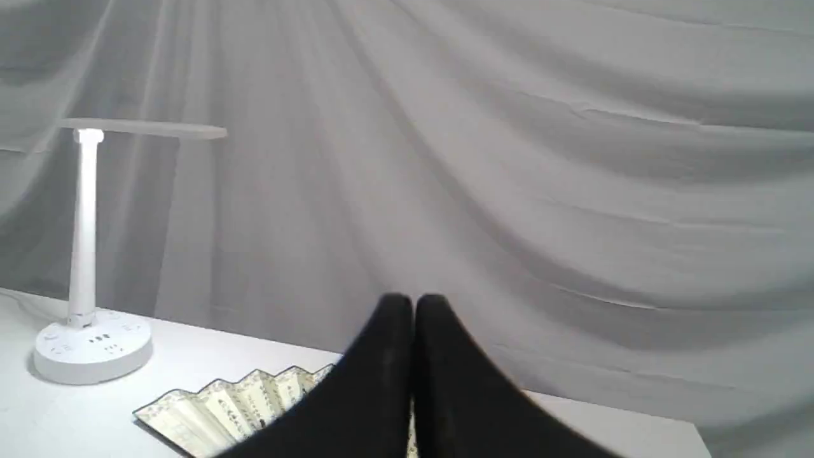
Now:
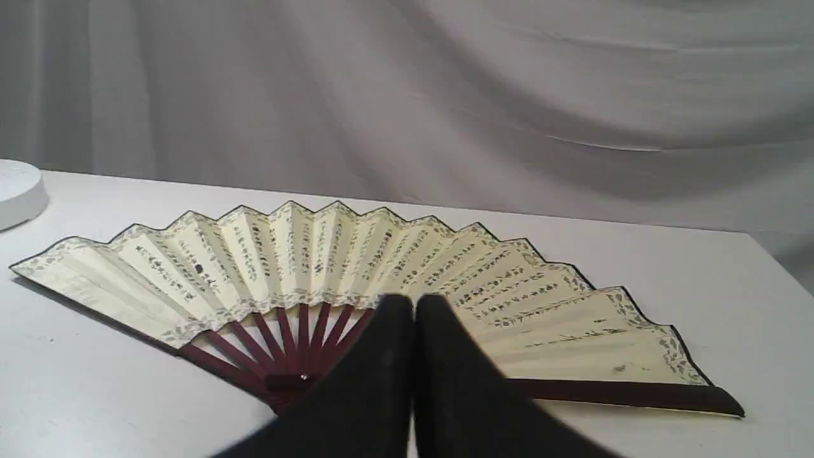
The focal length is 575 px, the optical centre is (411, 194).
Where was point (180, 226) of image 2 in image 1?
[249, 382]
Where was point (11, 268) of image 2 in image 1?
[134, 414]
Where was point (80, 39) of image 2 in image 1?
[169, 176]
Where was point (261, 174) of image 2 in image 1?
[302, 297]
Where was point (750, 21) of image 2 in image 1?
[735, 205]
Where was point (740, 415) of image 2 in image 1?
out of view
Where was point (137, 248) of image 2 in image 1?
[219, 401]
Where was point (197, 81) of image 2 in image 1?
[259, 216]
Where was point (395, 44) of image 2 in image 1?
[426, 198]
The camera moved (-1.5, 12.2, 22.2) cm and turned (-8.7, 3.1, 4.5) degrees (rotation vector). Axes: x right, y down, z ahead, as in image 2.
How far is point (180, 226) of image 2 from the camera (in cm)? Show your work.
Same point in image 1: (249, 382)
Lens distortion: small
With the camera's turn undone = (249, 382) rotated by (8.7, -3.1, -4.5) degrees = (233, 304)
Shift in y = 304 − 226 = 78 px
Pixels from centre = 304 − 194 = 110 px
Depth = (focal length × move down − pixels from centre × move ahead) ÷ shift = (575 × 12.2 − 110 × 22.2) ÷ 78 = (7015 − 2442) ÷ 78 = 4573 ÷ 78 = 58.6 cm
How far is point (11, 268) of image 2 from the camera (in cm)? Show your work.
Same point in image 1: (134, 414)
Lens distortion: small
With the camera's turn undone = (134, 414) rotated by (8.7, -3.1, -4.5) degrees = (124, 345)
Shift in x = 124 − 11 = 113 px
Pixels from centre = 124 − 411 = -287 px
Depth = (focal length × move right − pixels from centre × move ahead) ÷ shift = (575 × (-1.5) − (-287) × 22.2) ÷ 113 = (-862.5 − (-6371.4)) ÷ 113 = 5508.9 ÷ 113 = 48.8 cm
